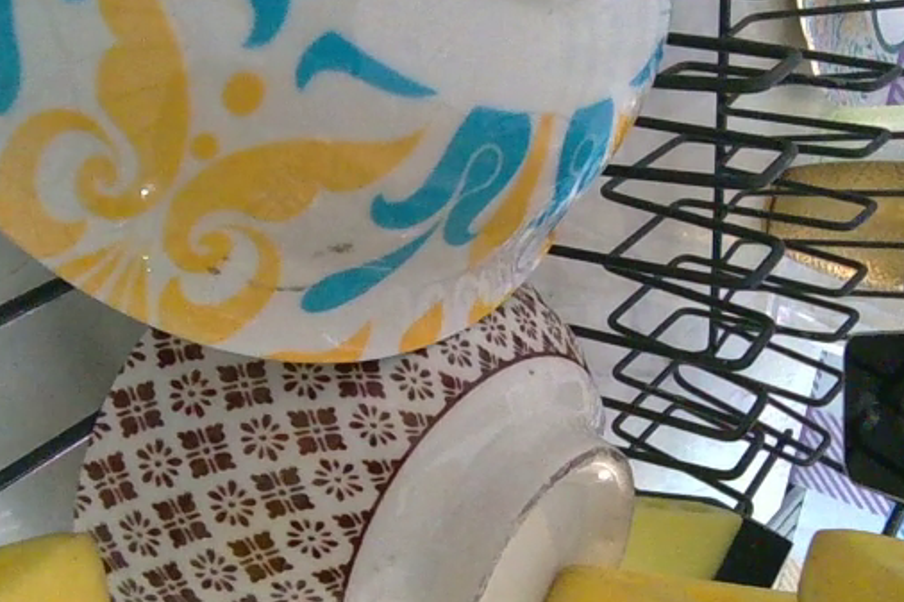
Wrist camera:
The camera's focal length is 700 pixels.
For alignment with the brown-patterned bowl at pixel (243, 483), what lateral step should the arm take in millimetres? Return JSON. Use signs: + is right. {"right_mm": -30}
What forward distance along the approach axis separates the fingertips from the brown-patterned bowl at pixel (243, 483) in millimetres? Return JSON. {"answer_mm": 13}
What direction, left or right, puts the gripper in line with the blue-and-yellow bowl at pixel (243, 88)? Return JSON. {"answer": "left"}
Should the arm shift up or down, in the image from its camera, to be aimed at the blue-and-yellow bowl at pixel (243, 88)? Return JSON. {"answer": "up"}
